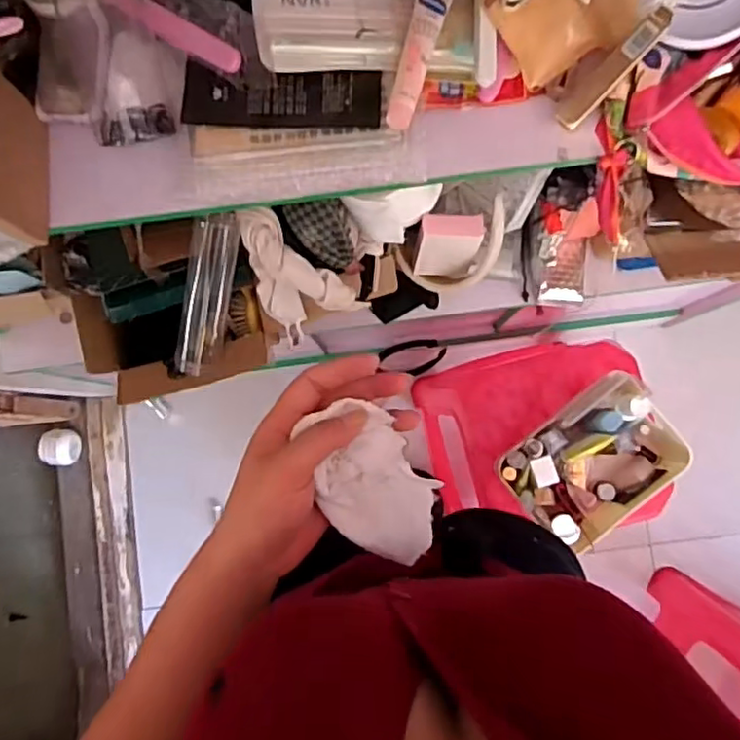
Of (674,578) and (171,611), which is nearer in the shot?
(171,611)

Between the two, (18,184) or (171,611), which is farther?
(18,184)

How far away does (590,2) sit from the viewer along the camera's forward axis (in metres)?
0.551

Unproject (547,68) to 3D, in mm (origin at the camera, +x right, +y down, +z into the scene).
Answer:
(156, -265, 553)

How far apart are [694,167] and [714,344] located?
0.958 metres

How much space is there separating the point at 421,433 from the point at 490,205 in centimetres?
69.9

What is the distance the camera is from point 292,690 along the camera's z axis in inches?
10.44

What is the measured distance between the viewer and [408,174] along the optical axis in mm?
564

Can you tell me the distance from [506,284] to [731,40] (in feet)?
1.233

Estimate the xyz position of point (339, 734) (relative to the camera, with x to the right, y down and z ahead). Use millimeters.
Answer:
(-13, 149, 257)

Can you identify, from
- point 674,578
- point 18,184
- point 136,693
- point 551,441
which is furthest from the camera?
point 674,578

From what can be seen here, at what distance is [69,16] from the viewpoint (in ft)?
1.695

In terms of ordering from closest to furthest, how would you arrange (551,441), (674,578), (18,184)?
(18,184)
(551,441)
(674,578)

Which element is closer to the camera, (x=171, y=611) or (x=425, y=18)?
(x=171, y=611)

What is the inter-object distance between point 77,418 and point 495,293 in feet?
3.454

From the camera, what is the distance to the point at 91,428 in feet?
4.753

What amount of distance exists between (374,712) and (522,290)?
675 mm

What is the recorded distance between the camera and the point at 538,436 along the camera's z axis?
89.0 centimetres

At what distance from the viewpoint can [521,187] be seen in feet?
2.414

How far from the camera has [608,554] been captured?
1.436 meters

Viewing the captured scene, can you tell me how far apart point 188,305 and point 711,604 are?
3.838 ft

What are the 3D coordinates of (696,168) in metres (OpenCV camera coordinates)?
(0.291, -0.179, 0.560)

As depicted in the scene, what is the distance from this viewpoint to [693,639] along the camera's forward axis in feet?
4.046
